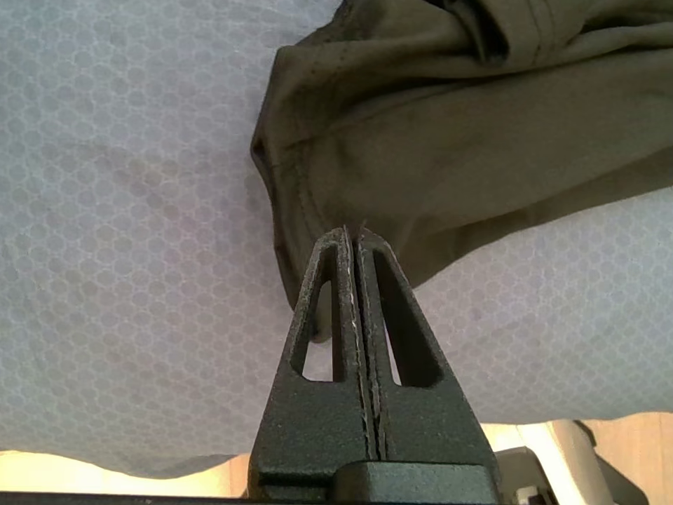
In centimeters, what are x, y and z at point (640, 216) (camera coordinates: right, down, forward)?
(13.8, -1.6, 21.4)

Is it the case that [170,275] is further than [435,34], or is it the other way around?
[170,275]

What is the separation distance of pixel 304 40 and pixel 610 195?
0.455ft

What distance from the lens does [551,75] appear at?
0.566 feet

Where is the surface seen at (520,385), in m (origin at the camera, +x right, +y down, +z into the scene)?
(0.086, 0.063, 0.218)

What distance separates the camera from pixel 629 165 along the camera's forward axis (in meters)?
0.188

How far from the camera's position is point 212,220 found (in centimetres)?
18.2

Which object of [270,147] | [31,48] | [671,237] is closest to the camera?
[270,147]

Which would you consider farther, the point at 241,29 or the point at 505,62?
the point at 241,29

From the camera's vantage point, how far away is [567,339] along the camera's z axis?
0.218m

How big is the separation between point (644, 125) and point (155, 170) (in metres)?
0.187

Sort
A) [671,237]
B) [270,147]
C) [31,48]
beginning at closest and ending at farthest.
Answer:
[270,147], [31,48], [671,237]

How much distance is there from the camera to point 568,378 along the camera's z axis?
22.3 cm

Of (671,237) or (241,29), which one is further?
(671,237)

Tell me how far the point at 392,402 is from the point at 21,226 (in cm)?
16.7

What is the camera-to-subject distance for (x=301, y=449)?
0.070m

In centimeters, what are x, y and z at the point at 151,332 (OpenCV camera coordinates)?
(-7.8, 3.3, 18.6)

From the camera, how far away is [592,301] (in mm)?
217

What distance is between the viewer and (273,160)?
14.3cm

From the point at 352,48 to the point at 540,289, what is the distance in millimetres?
138

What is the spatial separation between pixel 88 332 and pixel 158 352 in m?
0.029

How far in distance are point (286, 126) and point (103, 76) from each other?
0.086 m

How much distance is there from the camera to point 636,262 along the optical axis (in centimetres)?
21.8
